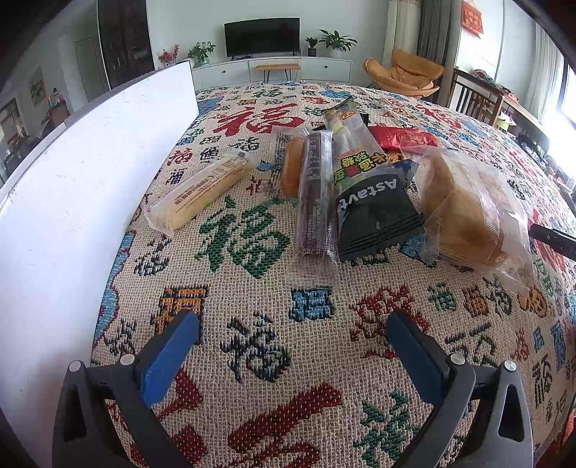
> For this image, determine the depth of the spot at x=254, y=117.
26.8 cm
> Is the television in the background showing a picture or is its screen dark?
Its screen is dark
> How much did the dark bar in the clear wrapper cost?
The photo can't tell
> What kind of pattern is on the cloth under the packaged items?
Multicoloured motifs on beige
